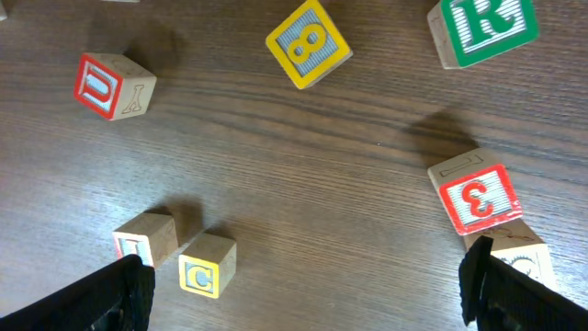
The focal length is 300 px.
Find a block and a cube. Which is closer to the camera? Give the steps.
Block: pixel (307, 45), depth: about 14.0 cm
Cube: pixel (115, 84), depth: about 17.3 cm
Comparison: 14.0 < 17.3
Closer: block
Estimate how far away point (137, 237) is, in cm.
20.5
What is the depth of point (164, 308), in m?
0.265
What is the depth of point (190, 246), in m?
0.209
